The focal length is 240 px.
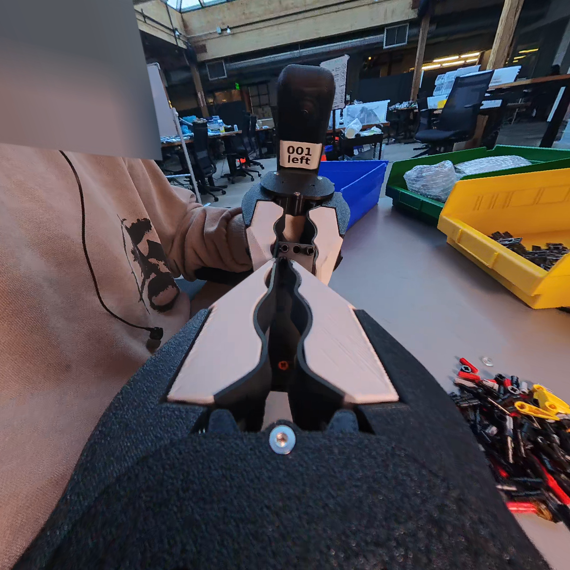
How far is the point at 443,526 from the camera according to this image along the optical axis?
0.040 metres

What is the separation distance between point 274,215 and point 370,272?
0.236m

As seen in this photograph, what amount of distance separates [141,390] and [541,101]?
23.818ft

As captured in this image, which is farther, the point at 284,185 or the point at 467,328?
the point at 467,328

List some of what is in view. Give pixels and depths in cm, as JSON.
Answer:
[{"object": "blue bin", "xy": [357, 182], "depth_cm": 46.1}, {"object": "green bin", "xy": [432, 197], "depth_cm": 48.0}]

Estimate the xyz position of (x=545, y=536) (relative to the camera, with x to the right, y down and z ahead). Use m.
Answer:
(0.150, 0.145, 0.138)

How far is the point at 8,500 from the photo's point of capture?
0.407ft

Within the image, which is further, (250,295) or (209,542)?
(250,295)

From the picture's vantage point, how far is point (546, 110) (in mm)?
4627

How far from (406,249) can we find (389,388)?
1.367ft

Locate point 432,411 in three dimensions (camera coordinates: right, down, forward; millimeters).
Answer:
(38, 32, 61)

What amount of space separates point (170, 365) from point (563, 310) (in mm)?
400

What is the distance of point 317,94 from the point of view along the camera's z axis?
0.183m

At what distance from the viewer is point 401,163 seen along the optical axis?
1.888 feet

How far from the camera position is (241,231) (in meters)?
0.345

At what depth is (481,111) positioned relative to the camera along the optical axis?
118.18 inches

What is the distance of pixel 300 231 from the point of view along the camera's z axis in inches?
9.22

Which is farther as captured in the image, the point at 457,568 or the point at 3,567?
the point at 3,567
